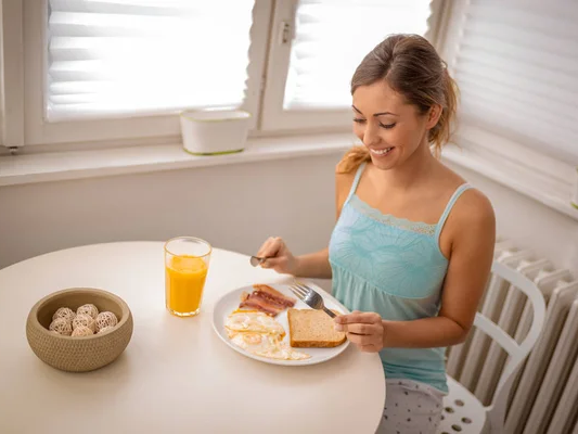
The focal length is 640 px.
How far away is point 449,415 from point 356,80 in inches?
33.5

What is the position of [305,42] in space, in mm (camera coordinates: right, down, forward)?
(51, -540, 1988)

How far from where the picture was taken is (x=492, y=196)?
2.14 m

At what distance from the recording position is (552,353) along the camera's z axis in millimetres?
1876

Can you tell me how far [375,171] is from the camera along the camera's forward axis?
4.83 feet

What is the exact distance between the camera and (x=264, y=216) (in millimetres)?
2073

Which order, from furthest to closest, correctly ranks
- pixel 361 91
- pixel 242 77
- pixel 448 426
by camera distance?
1. pixel 242 77
2. pixel 448 426
3. pixel 361 91

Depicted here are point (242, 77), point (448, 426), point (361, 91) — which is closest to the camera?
point (361, 91)

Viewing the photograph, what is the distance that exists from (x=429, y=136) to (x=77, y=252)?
81cm

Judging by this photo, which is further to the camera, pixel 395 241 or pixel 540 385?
pixel 540 385

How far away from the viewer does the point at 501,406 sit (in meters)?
1.54

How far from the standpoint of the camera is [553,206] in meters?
1.88

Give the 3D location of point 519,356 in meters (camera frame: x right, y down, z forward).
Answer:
(0.54, 0.32, 1.48)

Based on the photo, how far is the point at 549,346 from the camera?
6.11ft

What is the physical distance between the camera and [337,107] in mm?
2168

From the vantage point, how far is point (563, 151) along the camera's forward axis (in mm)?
1954

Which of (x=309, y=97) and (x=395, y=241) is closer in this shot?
(x=395, y=241)

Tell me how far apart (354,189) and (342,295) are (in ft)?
0.81

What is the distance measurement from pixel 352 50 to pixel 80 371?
1425 millimetres

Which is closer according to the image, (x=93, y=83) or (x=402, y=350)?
(x=402, y=350)

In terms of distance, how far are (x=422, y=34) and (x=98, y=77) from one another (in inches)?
47.2

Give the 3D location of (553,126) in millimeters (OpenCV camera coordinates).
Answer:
(816, -279, 1967)

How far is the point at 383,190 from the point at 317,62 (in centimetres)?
76
